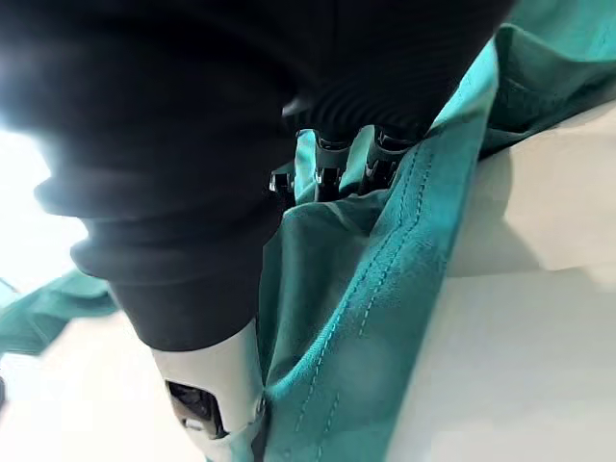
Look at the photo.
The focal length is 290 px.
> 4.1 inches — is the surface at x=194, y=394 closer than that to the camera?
Yes
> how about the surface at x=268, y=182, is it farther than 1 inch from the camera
Yes
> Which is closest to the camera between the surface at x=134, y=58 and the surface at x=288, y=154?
surface at x=134, y=58
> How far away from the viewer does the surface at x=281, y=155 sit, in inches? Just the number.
2.7
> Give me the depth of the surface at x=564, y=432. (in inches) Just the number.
2.9
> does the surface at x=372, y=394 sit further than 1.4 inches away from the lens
Yes
